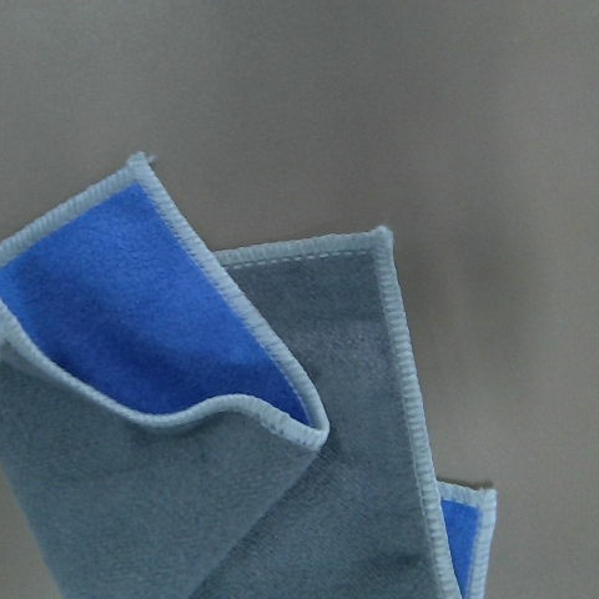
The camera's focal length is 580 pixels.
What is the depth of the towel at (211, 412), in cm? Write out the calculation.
Real size: about 14.1 cm
Edges: (14, 490), (407, 336)
Size in the image = sqrt((407 - 14)^2 + (490 - 336)^2) = 422 px
Depth = focal length * real size / size in the image = 580 * 14.1 / 422 = 19.4 cm
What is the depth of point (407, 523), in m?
0.195
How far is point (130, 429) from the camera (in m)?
0.189
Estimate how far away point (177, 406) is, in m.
0.194
